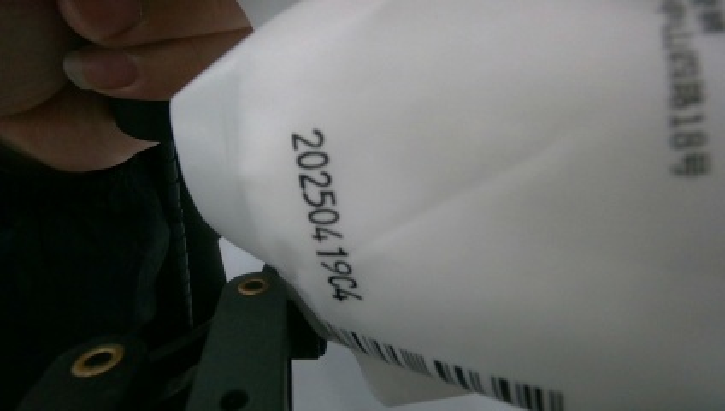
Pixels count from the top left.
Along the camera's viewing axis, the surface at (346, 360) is 8.8 inches out.
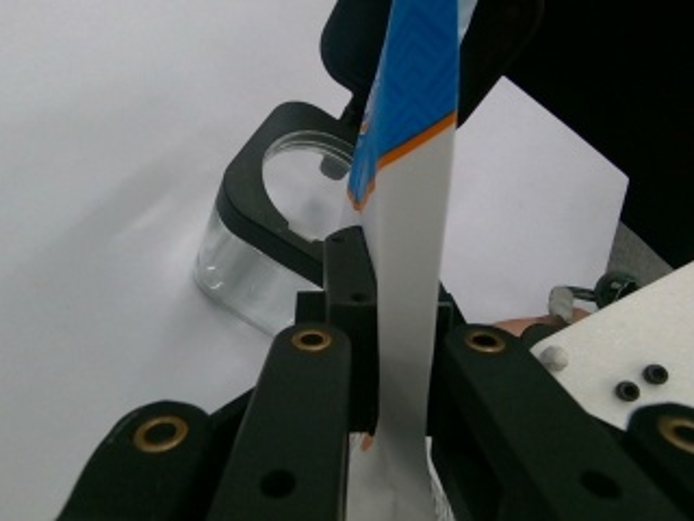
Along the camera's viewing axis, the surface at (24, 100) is 9.5 inches out.
